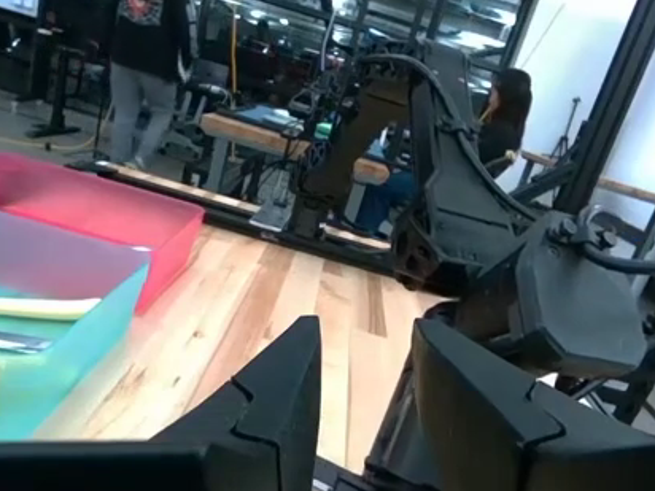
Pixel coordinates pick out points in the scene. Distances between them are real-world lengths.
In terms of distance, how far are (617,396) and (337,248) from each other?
49.6cm

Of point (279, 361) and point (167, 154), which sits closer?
point (279, 361)

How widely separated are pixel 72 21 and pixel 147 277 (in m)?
3.854

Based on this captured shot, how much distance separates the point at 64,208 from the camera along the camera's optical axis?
60.5cm

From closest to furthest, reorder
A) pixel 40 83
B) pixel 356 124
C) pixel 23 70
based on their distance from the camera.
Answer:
pixel 356 124
pixel 40 83
pixel 23 70

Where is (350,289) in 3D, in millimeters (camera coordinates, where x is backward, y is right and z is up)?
(-681, 30, -59)

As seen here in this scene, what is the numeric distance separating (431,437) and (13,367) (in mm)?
256

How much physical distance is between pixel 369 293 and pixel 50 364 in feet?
1.469

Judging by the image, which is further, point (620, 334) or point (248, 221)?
point (248, 221)

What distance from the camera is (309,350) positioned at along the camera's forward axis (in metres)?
0.087

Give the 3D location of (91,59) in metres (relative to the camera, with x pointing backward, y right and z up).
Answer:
(-3.631, -1.687, 1.327)

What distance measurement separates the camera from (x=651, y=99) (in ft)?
11.290

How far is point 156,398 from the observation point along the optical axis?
1.211 ft

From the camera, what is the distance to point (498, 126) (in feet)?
8.182

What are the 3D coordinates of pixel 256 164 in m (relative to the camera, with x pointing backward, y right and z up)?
(-2.682, -0.371, 0.422)

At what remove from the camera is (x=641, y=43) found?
666 mm

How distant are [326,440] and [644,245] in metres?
3.719

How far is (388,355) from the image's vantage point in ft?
1.750

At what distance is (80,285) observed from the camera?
1.419ft

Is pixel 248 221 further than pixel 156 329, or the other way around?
pixel 248 221

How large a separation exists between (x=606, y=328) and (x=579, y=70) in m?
4.726

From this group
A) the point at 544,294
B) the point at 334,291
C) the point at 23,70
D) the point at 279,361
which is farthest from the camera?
the point at 23,70

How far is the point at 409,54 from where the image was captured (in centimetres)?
45.0
